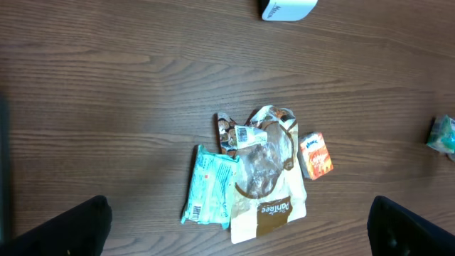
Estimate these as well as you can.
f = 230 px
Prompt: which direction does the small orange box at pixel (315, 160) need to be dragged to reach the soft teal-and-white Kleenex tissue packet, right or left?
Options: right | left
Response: left

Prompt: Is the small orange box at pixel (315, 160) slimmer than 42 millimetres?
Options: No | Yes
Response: No

